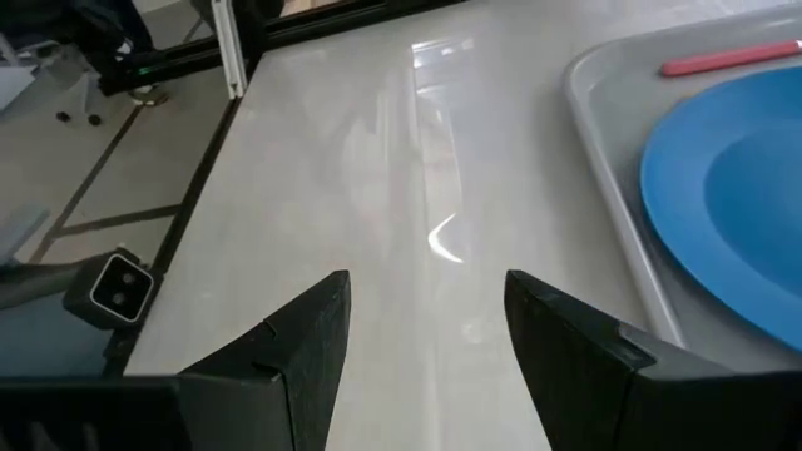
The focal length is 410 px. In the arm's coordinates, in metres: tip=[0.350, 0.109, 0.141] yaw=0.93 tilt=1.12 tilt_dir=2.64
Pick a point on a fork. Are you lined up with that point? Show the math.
Fork: at (733, 59)
Going straight down, the gripper lands at: (496, 444)
Gap right in the image: about 0.242 m
Gap up in the image: about 0.275 m
Image right, in the arm's axes = (cos(yaw), sin(yaw)) = (cos(0.93), sin(0.93)) = (0.598, 0.802)
Image up, in the arm's axes = (-sin(yaw), cos(yaw)) = (-0.802, 0.598)
Move = gap right * image right + gap up * image up = 0.242 * (0.598, 0.802) + 0.275 * (-0.802, 0.598) = (-0.076, 0.359) m
Target = tip + move = (0.350, 0.109) + (-0.076, 0.359) = (0.274, 0.468) m
Distance to move = sqrt((-0.076)^2 + 0.359^2) = 0.367 m
Lined up (within 0.02 m)? 0.367 >= 0.02, so no
